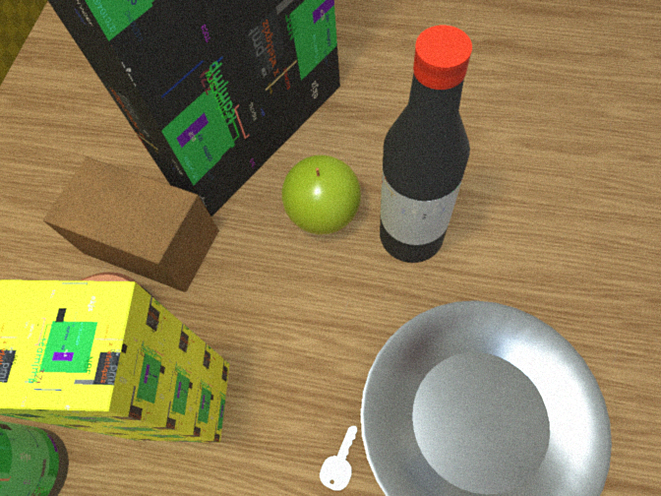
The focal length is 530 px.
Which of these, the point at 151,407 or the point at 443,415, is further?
the point at 443,415

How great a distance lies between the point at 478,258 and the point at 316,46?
0.803 ft

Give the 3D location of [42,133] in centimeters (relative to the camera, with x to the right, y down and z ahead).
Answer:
(-30.6, -12.2, 56.8)

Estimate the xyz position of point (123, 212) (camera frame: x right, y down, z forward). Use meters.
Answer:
(-0.171, -0.030, 0.439)

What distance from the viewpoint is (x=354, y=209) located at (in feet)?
1.51

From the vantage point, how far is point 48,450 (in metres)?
0.41

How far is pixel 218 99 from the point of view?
1.375ft

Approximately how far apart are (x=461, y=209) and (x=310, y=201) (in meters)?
0.15

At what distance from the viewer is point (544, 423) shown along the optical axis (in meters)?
0.41

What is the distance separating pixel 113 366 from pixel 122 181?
0.791 ft

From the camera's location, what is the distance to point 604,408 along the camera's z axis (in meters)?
0.40

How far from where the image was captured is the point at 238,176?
0.51 m

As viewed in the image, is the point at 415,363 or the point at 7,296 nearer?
the point at 7,296

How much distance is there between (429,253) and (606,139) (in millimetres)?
225

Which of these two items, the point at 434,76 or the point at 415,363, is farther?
the point at 415,363

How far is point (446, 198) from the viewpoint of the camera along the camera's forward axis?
37.8 cm

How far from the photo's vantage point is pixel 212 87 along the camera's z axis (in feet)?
1.33
